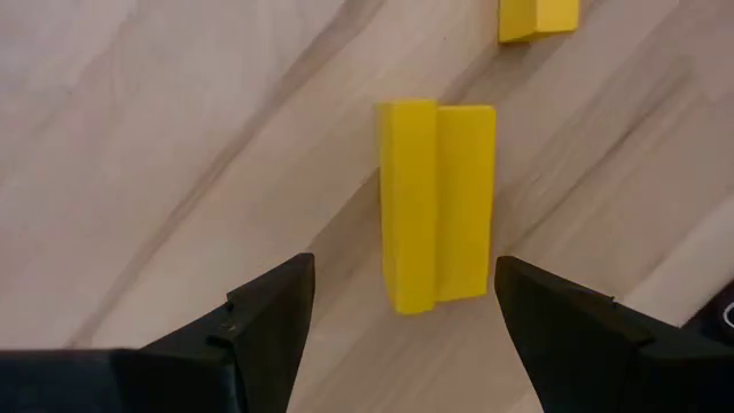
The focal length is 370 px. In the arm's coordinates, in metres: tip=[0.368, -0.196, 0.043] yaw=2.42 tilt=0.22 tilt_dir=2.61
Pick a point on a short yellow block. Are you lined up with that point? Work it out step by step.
Short yellow block: at (437, 139)
Going straight down, the gripper lands at: (381, 239)
Offset right in the picture: about 0.018 m
Offset up in the picture: about 0.036 m
Picture right, in the arm's axes = (cos(yaw), sin(yaw)) = (cos(2.42), sin(2.42)) = (-0.751, 0.661)
Picture up, in the arm's axes = (-sin(yaw), cos(yaw)) = (-0.661, -0.751)
Move = offset right * picture right + offset up * picture up = 0.018 * (-0.751, 0.661) + 0.036 * (-0.661, -0.751) = (-0.037, -0.015) m
Target = tip + move = (0.368, -0.196) + (-0.037, -0.015) = (0.331, -0.211) m
Length of the move = sqrt((-0.037)^2 + (-0.015)^2) = 0.040 m
Lined up (within 0.02 m)? 0.040 >= 0.02, so no
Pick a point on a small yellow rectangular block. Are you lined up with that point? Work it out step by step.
Small yellow rectangular block: at (406, 116)
Going straight down, the gripper lands at: (381, 239)
Offset right in the picture: about 0.006 m
Offset up in the picture: about 0.043 m
Picture right, in the arm's axes = (cos(yaw), sin(yaw)) = (cos(2.42), sin(2.42)) = (-0.751, 0.661)
Picture up, in the arm's axes = (-sin(yaw), cos(yaw)) = (-0.661, -0.751)
Move = offset right * picture right + offset up * picture up = 0.006 * (-0.751, 0.661) + 0.043 * (-0.661, -0.751) = (-0.033, -0.028) m
Target = tip + move = (0.368, -0.196) + (-0.033, -0.028) = (0.335, -0.224) m
Length of the move = sqrt((-0.033)^2 + (-0.028)^2) = 0.043 m
Lined up (within 0.02 m)? 0.043 >= 0.02, so no
